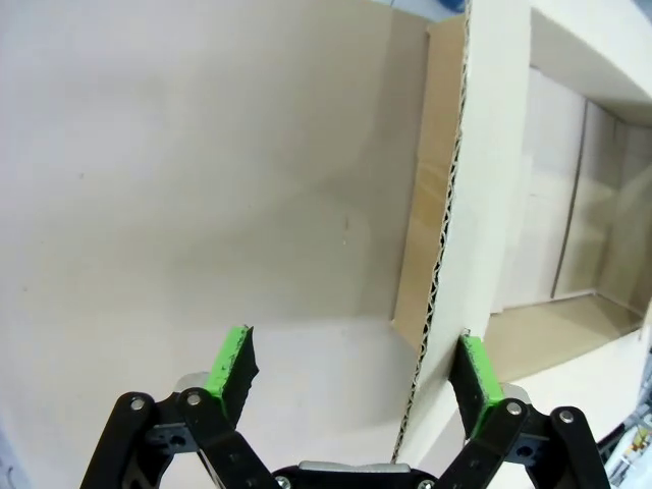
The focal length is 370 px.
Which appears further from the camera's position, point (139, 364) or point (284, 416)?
point (284, 416)

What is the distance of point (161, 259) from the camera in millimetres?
239

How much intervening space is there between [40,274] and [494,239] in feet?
0.94

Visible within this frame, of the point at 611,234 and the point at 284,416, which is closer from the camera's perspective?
the point at 284,416

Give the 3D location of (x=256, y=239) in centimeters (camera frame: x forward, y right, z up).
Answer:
(25.7, -5.0, 0.7)

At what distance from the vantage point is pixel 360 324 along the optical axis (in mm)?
307

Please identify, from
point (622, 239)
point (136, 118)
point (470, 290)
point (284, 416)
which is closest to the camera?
point (470, 290)

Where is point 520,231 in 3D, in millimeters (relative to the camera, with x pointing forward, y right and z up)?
(326, 188, 18)

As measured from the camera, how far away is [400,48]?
9.78 inches

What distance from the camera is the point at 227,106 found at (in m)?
0.23

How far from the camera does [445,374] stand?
0.486 ft

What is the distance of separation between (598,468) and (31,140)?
323 mm

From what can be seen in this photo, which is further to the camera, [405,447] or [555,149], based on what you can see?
[555,149]

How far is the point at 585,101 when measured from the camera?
321 millimetres

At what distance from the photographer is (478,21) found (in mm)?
118

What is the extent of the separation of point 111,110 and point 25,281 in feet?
0.46

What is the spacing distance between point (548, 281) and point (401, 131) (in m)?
0.26

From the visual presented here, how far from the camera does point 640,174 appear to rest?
35.0cm

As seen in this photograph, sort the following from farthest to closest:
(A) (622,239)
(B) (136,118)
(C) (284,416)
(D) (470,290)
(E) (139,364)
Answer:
(A) (622,239) → (C) (284,416) → (E) (139,364) → (B) (136,118) → (D) (470,290)

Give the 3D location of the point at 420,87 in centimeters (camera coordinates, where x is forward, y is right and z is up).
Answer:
(26.3, 7.3, 12.7)

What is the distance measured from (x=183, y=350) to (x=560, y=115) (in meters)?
0.42

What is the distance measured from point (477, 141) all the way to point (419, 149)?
0.15 meters

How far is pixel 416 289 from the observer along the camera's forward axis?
287 mm
